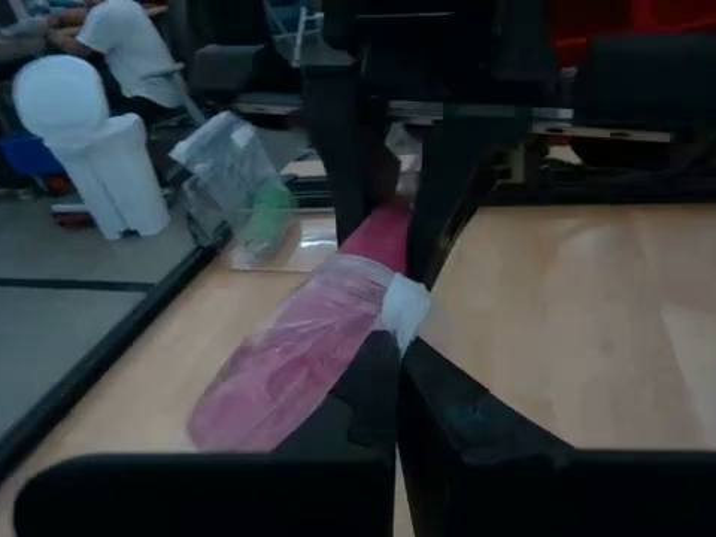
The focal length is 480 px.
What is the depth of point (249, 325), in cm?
47.2
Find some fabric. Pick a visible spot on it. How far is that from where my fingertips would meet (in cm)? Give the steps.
Where the fingertips would meet: at (395, 357), depth ≈ 11.0 cm
Fabric: at (120, 35), depth ≈ 236.7 cm
Ahead = object depth − fingertip depth = 236.7 − 11.0 = 225.7 cm
Right of the fingertips ≈ -115.1 cm
Down from the fingertips ≈ -119.5 cm
Distance = √(ahead² + right² + down²) = √(225.7² + (-115.1)² + (-119.5)²) = 280.1 cm
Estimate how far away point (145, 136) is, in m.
2.421
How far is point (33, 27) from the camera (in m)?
2.863
